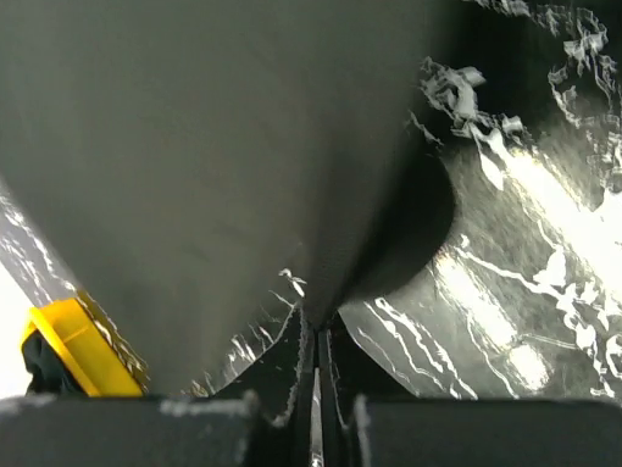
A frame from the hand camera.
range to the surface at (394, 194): 9.7 in.
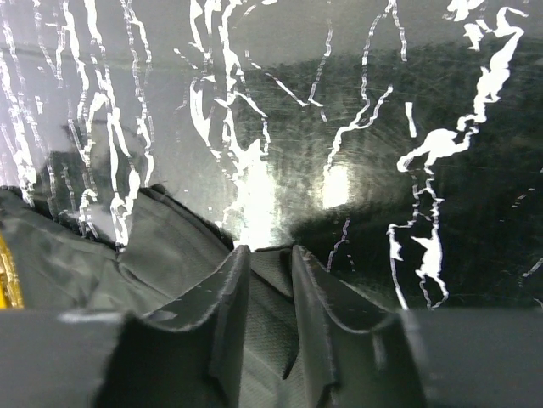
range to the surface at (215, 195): 7.1 in.
